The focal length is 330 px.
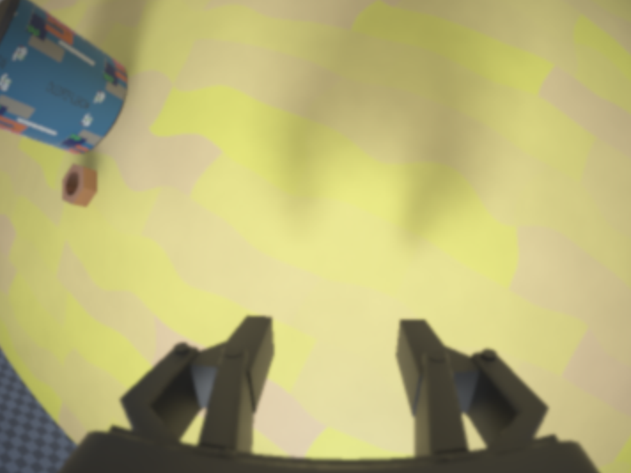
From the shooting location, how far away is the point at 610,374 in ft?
0.380

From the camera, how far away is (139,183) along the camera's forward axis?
180 millimetres

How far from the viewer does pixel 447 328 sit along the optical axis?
0.139 meters

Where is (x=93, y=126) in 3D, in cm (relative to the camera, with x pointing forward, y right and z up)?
(17.2, -14.4, 7.2)

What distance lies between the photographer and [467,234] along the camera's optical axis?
14.0 centimetres

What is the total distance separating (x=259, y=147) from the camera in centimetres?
16.5

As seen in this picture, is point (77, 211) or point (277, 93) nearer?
point (277, 93)

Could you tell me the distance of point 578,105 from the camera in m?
0.131

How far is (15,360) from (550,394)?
41.9 cm

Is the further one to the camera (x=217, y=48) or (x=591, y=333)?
(x=217, y=48)

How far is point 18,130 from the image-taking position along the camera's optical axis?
133 mm

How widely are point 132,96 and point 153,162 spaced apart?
0.060m

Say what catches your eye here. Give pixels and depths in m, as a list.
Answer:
- can (39,80): 0.119 m
- nut (85,186): 0.177 m

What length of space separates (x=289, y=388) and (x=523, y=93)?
0.643 ft

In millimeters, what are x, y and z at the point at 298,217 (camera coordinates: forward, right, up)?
(157, -8, 9)

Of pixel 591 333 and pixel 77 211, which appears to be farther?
pixel 77 211

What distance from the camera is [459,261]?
0.140m

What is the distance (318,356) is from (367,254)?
0.179ft
